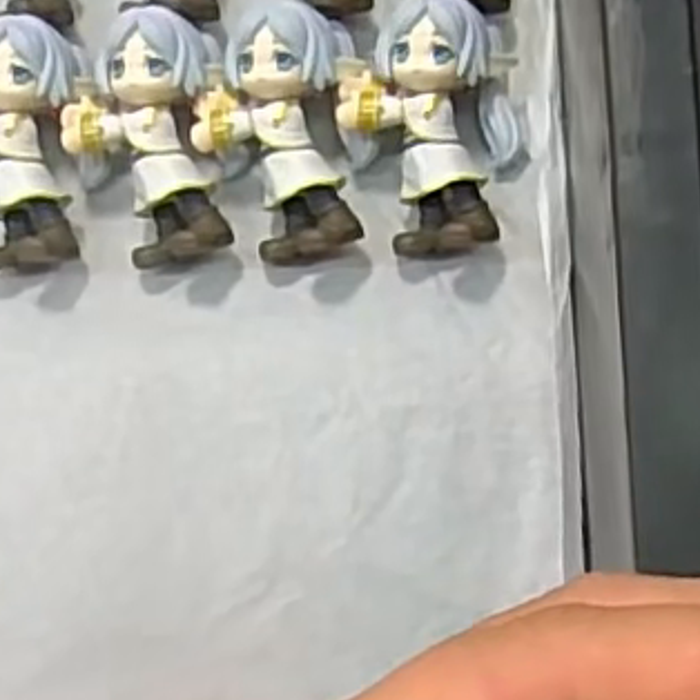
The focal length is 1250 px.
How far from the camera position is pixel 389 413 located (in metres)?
0.307

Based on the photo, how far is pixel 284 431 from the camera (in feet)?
1.007

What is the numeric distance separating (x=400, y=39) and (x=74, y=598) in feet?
0.504

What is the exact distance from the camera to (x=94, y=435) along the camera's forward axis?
307 mm

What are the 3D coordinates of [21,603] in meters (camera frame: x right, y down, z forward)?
(-0.077, 0.060, 0.295)

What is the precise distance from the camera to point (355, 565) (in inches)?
11.70

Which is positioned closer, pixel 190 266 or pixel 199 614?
pixel 199 614

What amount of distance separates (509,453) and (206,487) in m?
0.074

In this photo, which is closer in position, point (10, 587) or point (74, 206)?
point (10, 587)

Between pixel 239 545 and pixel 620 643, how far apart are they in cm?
18.4

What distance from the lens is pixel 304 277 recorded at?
1.049ft

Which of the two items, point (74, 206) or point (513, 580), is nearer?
point (513, 580)

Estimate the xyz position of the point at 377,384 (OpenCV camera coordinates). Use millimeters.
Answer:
(7, 9, 309)

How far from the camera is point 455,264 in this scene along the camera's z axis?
31.5 centimetres

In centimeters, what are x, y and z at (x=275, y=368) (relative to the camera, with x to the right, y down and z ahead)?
(-1.9, 0.5, 31.2)

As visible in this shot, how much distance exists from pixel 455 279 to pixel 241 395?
0.061 meters

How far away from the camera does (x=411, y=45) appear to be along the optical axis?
299 millimetres

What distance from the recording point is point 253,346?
315 millimetres

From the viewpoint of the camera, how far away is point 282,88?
0.303 metres

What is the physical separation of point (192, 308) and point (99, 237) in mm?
34
